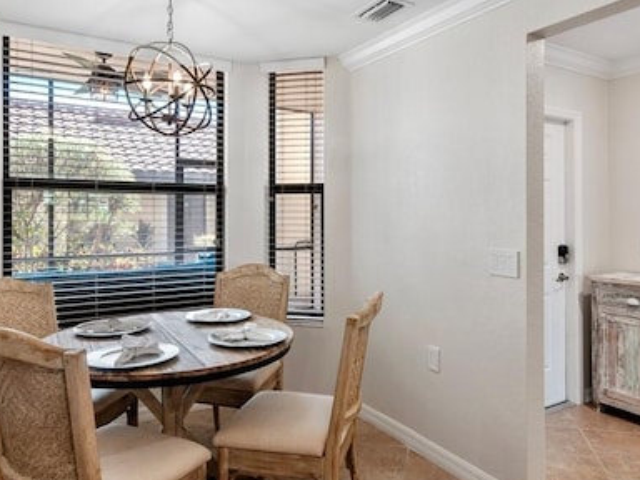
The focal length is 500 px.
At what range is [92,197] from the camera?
3.28m

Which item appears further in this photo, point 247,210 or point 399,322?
point 247,210

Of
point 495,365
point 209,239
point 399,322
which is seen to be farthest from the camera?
point 209,239

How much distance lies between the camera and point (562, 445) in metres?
2.93

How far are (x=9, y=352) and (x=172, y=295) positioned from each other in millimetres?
2078

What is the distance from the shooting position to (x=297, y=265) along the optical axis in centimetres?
368

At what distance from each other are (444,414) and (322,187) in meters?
1.75

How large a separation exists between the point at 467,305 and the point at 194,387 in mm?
1421

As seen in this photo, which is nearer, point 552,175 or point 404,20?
point 404,20

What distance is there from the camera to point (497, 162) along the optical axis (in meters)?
2.39

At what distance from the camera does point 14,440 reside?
154 centimetres

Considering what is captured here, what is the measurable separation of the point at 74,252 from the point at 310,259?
5.13 ft

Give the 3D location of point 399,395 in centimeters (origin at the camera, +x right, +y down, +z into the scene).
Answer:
(50, 98, 309)

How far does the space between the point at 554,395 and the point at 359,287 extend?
1.66 metres

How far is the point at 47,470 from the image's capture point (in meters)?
1.50

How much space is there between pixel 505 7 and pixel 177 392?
7.66ft

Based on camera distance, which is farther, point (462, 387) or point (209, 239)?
point (209, 239)

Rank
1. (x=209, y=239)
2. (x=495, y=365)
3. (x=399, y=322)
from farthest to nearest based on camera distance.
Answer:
(x=209, y=239) → (x=399, y=322) → (x=495, y=365)

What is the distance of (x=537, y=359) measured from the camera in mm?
2290

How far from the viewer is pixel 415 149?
2939 mm

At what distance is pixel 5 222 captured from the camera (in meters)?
3.02

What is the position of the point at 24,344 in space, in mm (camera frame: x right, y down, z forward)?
(-825, 293, 1417)

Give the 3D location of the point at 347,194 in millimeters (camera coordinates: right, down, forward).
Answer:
(204, -327, 3558)
